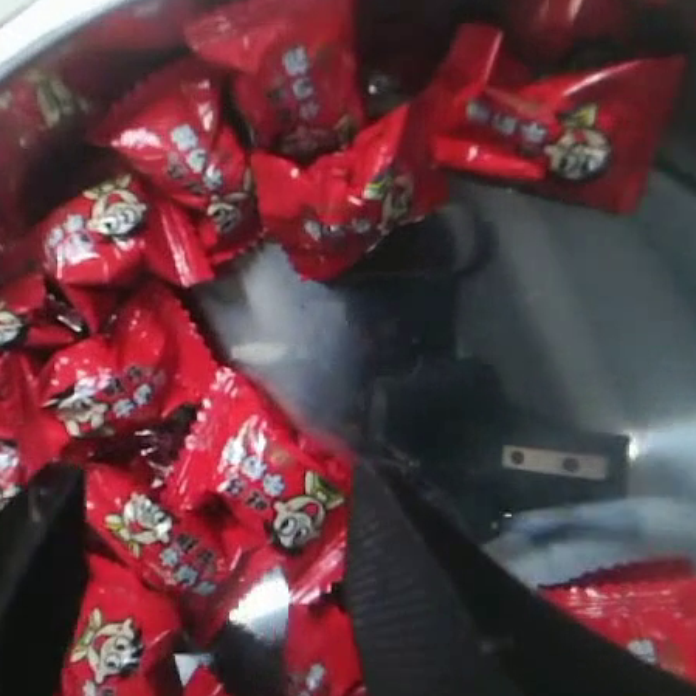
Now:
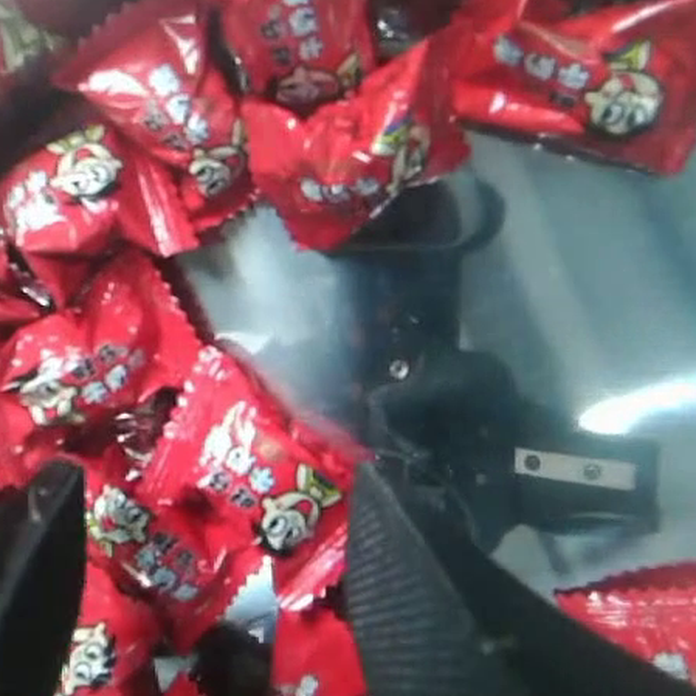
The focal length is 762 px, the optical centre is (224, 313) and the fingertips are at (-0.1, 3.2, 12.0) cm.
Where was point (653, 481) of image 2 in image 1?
[622, 471]
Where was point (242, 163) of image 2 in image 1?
[252, 206]
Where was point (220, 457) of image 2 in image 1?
[236, 464]
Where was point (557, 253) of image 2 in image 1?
[536, 279]
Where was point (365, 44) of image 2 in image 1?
[356, 106]
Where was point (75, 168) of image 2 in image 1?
[107, 211]
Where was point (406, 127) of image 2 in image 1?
[392, 176]
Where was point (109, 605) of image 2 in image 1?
[135, 601]
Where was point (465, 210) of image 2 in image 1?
[461, 241]
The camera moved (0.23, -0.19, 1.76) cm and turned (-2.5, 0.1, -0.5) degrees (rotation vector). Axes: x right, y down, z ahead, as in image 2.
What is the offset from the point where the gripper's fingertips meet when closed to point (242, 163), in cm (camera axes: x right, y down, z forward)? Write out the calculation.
In image 1: (252, 206)
Lens distortion: small
With the camera's turn undone = (252, 206) rotated by (2.5, -0.1, 0.5) degrees = (252, 172)
Disparity in x = 252 - 242 = 10 px
Pixels from centre = 252 - 224 = 28 px
Depth = (focal length * move right - pixels from centre * move ahead) / disparity = (762 * 0.23 - 28 * 1.76) / 10 = (175.26 - 49.28) / 10 = 125.98 / 10 = 12.6 cm
Right of the camera = (x - centre x) * depth / focal length = (242 - 224) * 12.6 / 762 = 0.3 cm
Down from the camera = (y - centre y) * depth / focal length = (163 - 313) * 12.6 / 762 = -2.5 cm
Offset = (right, down, depth) - fingertips = (0.3, -2.5, 12.6) - (-0.1, 3.2, 12.0) = (0.4, -5.7, 0.6) cm
Between the fingers? no
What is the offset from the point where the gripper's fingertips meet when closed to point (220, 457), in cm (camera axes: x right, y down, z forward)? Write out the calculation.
In image 1: (236, 464)
Lens distortion: small
With the camera's turn undone = (236, 464) rotated by (2.5, -0.1, 0.5) degrees = (233, 430)
Disparity in y = 430 - 457 = -27 px
Pixels from centre = 430 - 313 = 117 px
Depth = (focal length * move down - pixels from centre * move ahead) / disparity = (762 * (-0.19) - 117 * 1.76) / (-27) = (-144.78 - 205.92) / (-27) = -350.7 / (-27) = 13.0 cm
Right of the camera = (x - centre x) * depth / focal length = (220 - 224) * 13.0 / 762 = -0.1 cm
Down from the camera = (y - centre y) * depth / focal length = (457 - 313) * 13.0 / 762 = 2.5 cm
Offset = (right, down, depth) - fingertips = (-0.1, 2.5, 13.0) - (-0.1, 3.2, 12.0) = (0.0, -0.7, 1.0) cm
Between the fingers? maybe
